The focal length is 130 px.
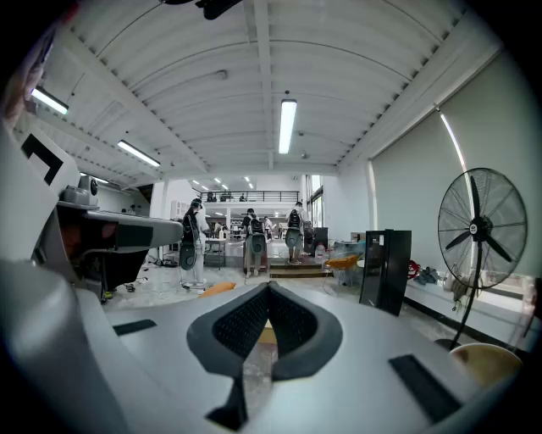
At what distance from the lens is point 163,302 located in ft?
4.010

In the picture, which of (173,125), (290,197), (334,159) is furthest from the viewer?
(290,197)

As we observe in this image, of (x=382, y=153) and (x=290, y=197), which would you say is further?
(x=290, y=197)

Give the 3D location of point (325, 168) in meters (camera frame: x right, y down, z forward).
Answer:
(1.513, -1.403, 3.246)

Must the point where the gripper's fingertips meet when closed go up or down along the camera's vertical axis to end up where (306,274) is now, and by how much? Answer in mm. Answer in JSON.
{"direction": "down", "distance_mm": 1121}

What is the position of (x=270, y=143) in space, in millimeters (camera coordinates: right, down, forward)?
(-8, -1426, 2216)

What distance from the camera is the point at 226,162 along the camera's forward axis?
3.135 metres

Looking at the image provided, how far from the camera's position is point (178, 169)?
127.60 inches

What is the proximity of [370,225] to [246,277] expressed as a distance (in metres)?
2.686

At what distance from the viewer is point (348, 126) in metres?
1.739

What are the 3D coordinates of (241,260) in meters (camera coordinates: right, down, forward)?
(-0.758, 1.085, 3.182)

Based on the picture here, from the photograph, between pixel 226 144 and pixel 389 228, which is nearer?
pixel 389 228

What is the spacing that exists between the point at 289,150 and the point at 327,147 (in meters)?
0.843

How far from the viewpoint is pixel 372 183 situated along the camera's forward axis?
213.7 centimetres

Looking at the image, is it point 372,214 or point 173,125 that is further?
point 372,214

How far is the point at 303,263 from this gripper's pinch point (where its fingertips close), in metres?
3.121

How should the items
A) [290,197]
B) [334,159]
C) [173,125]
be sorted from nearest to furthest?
[173,125] → [334,159] → [290,197]

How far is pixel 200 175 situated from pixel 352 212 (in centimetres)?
410.5

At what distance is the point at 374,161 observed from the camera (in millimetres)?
2037

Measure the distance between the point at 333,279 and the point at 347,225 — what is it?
136.4 cm

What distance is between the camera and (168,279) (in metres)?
1.940

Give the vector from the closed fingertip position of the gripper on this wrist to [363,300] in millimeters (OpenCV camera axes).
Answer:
(1128, 934, 1079)

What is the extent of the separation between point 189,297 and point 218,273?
115.2cm

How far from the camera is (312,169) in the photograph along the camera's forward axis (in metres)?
3.245

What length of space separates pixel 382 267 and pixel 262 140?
2.752 meters

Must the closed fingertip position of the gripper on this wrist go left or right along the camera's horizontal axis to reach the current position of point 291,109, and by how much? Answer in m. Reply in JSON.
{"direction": "right", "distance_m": 0.258}

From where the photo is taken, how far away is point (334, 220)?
3.610 m
